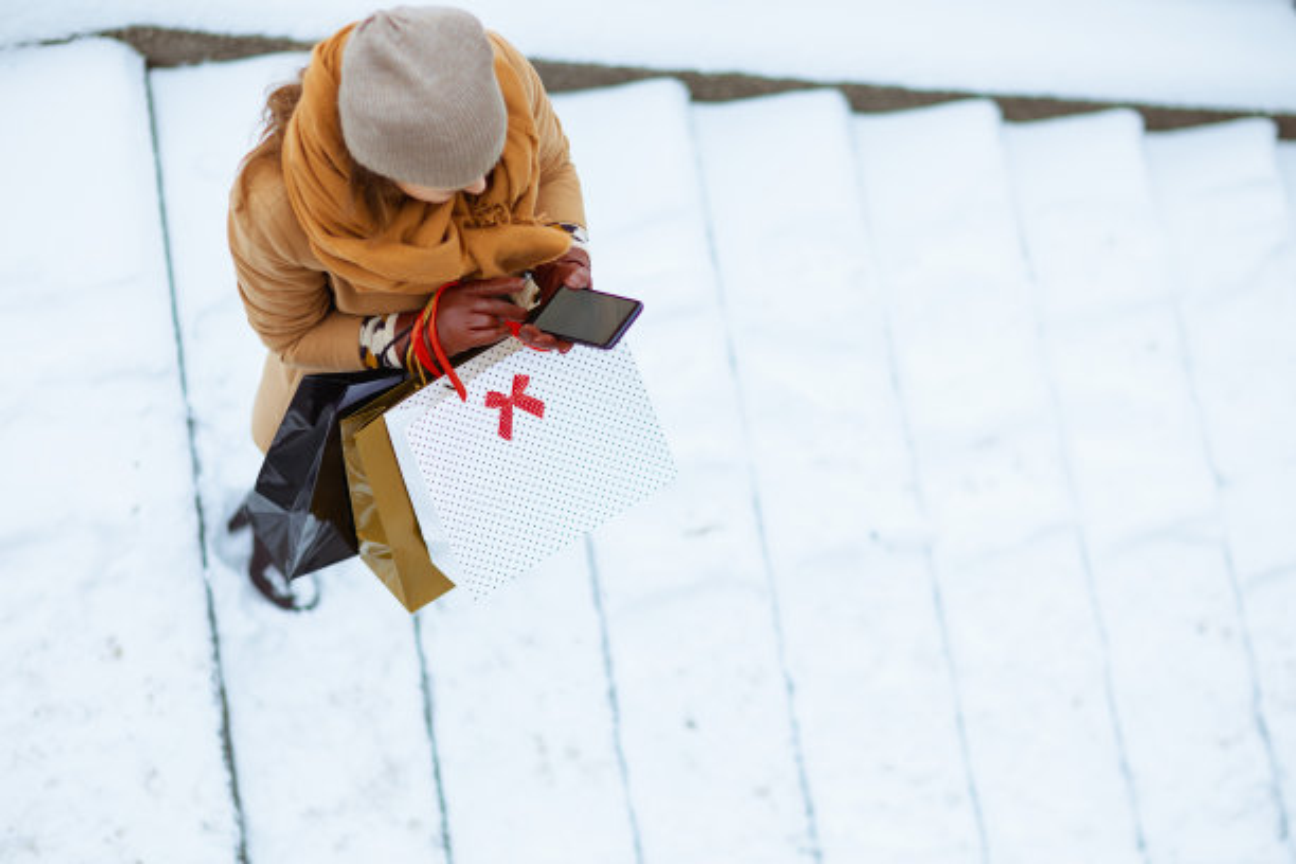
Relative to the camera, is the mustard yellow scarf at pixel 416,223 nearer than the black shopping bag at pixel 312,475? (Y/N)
Y
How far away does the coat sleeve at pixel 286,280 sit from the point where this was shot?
I'd estimate 175.8 cm.
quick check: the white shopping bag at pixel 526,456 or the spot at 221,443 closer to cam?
The white shopping bag at pixel 526,456 is nearer the lens.
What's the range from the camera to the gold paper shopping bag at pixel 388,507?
It's 188.8 cm away.
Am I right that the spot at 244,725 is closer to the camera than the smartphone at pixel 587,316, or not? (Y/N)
N
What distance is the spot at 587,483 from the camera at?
191.0 cm.
